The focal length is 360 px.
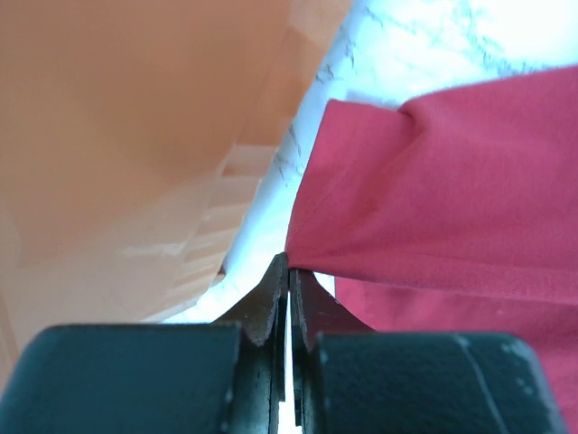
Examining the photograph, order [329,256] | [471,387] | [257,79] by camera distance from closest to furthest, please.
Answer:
[471,387]
[257,79]
[329,256]

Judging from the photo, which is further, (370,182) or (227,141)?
(370,182)

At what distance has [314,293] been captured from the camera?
0.102 meters

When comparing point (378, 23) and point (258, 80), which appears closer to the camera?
point (258, 80)

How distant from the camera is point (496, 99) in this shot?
0.144 m

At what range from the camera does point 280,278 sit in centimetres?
11.4

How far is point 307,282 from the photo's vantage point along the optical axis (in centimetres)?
11.1

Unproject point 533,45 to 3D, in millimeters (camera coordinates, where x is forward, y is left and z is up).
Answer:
(138, -94, 68)

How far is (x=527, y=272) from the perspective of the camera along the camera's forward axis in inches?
5.60

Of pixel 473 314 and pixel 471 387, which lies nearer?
pixel 471 387

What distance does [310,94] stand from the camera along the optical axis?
0.195 m

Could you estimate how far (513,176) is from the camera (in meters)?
0.142

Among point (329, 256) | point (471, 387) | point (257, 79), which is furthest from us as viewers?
point (329, 256)

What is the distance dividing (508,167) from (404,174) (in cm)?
4.1

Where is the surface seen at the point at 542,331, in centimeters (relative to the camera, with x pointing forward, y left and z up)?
(14.8, -10.5, -4.8)

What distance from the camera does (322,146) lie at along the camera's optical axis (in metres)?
0.178

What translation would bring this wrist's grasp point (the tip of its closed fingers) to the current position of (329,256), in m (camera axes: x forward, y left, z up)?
(0.004, -0.017, 0.002)

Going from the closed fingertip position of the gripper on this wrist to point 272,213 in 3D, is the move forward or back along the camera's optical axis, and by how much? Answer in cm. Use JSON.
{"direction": "forward", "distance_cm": 6.8}

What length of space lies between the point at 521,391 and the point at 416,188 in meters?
0.133

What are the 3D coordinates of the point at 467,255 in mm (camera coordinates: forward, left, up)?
(152, -75, -16)

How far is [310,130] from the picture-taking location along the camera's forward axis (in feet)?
0.646

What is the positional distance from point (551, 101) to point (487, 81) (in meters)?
0.025

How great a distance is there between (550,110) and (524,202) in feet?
0.118

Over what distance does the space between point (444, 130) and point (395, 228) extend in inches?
1.85

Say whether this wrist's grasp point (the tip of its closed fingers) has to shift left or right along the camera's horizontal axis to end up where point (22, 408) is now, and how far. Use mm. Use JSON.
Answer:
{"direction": "left", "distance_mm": 21}

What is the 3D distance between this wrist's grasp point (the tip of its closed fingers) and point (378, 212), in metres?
0.046

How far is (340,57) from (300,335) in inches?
6.14
